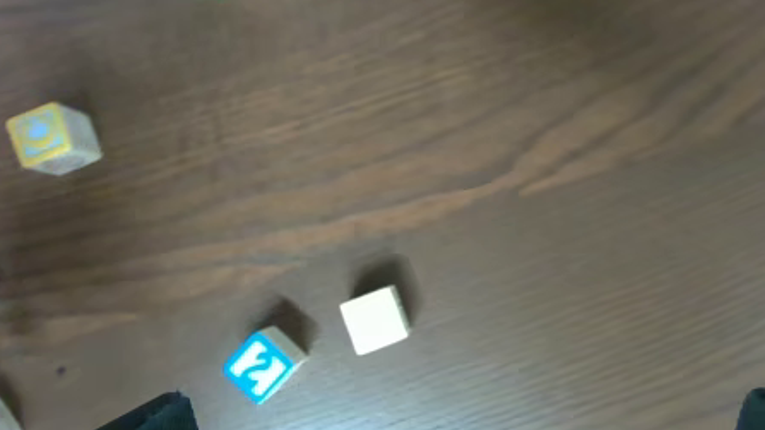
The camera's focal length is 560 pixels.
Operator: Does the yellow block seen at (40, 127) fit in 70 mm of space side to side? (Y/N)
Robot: Y
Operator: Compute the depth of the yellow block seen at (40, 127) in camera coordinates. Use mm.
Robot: 313 mm
